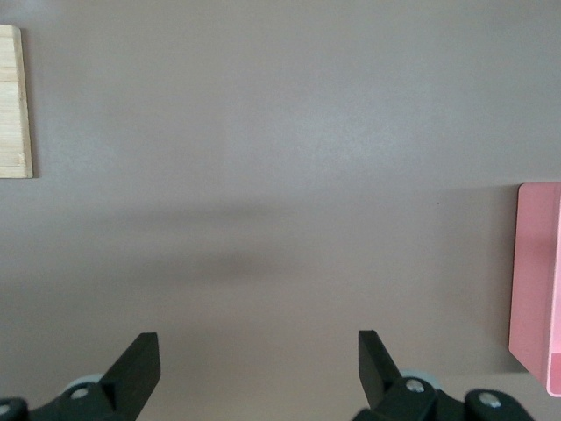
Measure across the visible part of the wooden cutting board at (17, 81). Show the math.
Physical size: about 23.5 cm
Opposite edges: (17, 27), (17, 178)
Size in pixels = 178 - 27 = 151 px
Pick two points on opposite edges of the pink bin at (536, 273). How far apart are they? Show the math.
Physical size: about 30.0 cm
Opposite edges: (534, 182), (534, 375)
Size in pixels = 375 - 182 = 193 px
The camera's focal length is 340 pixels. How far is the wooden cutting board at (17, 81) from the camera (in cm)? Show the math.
Depth = focal length * physical size / size in pixels = 340 * 23.5 / 151 = 52.9 cm
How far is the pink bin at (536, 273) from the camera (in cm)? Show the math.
Depth = focal length * physical size / size in pixels = 340 * 30.0 / 193 = 52.8 cm
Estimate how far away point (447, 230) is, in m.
0.569
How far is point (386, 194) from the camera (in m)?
0.563
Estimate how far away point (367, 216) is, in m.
0.568
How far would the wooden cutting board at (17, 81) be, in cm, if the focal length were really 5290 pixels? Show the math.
Depth = focal length * physical size / size in pixels = 5290 * 23.5 / 151 = 823.3 cm
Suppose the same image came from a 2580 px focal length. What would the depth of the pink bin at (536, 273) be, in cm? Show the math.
Depth = focal length * physical size / size in pixels = 2580 * 30.0 / 193 = 401.0 cm
